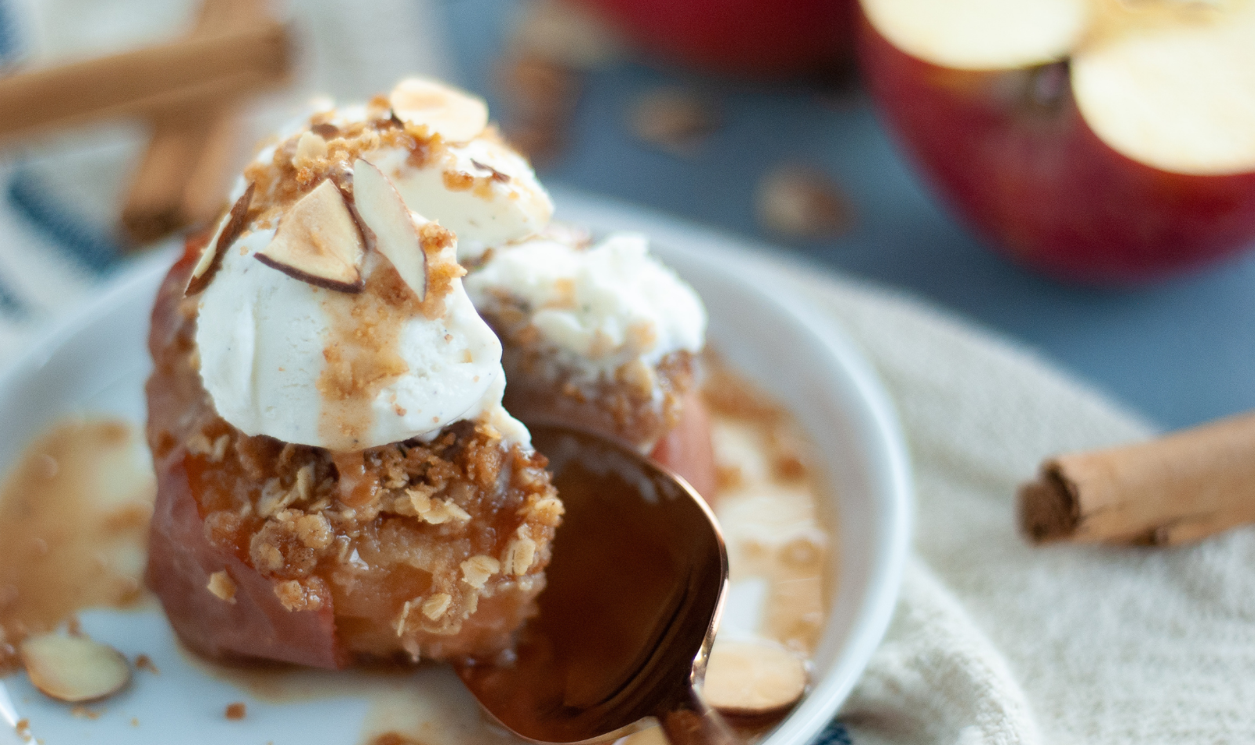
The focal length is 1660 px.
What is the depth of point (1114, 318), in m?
0.376
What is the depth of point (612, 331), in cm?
27.0
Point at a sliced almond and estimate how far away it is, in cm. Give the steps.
Pixel: (389, 225)
Endpoints: (357, 161), (426, 296)
Size in pixels = √((426 - 357)² + (296 - 161)²) = 152 px
Physical size ≈ 2.2 cm
Distance = focal length × physical size / size in pixels = 1660 × 2.2 / 152 = 24.0 cm
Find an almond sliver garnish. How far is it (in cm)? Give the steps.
Pixel: (74, 667)
Endpoints: (22, 656), (129, 679)
Size in pixels = √((129 - 22)² + (679 - 656)²) = 109 px
Physical size ≈ 1.7 cm
Distance = focal length × physical size / size in pixels = 1660 × 1.7 / 109 = 25.9 cm
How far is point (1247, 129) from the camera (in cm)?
32.0
